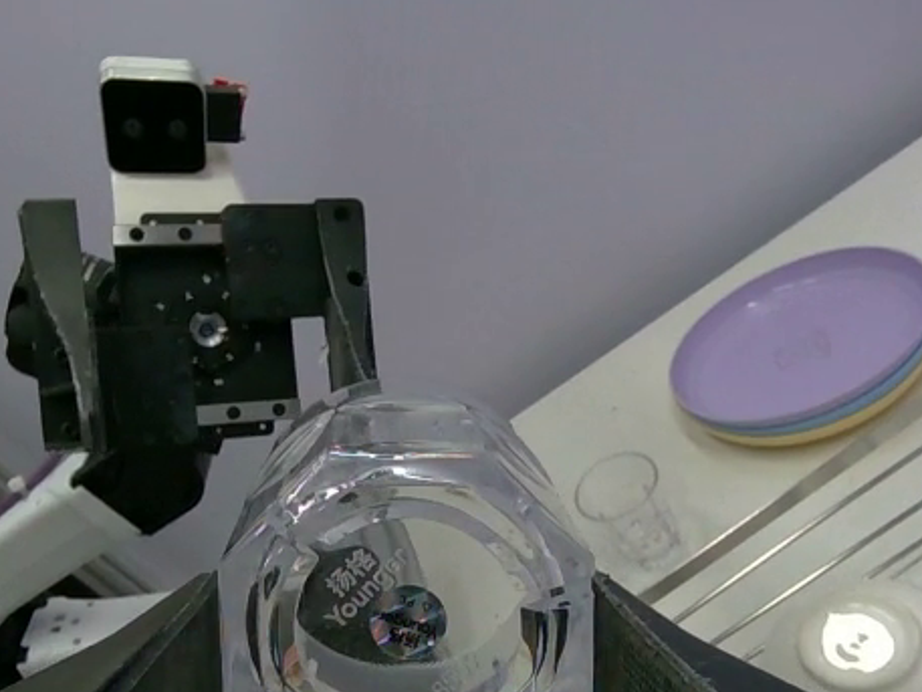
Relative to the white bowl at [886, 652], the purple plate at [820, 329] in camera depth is farther.
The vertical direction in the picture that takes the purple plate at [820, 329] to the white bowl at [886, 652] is down.
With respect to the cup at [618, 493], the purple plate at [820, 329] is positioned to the right in the frame.
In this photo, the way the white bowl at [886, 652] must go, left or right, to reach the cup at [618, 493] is left.
